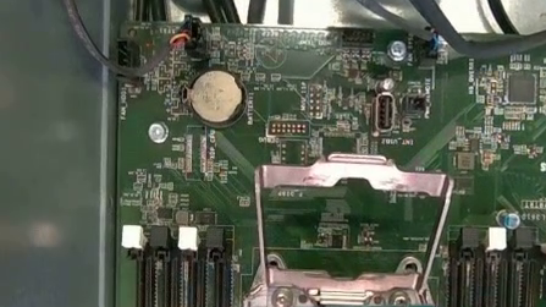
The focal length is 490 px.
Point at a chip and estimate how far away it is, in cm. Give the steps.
Location: (522, 83)
Endpoints: (522, 72), (522, 103)
Span in pixels = 103 - 72 = 31 px
Physical span ≈ 1.2 cm
Distance from the camera = focal length × physical span / span in pixels = 490 × 1.2 / 31 = 19.0 cm
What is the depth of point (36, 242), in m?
0.144
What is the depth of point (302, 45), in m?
0.194
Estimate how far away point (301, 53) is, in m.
0.194
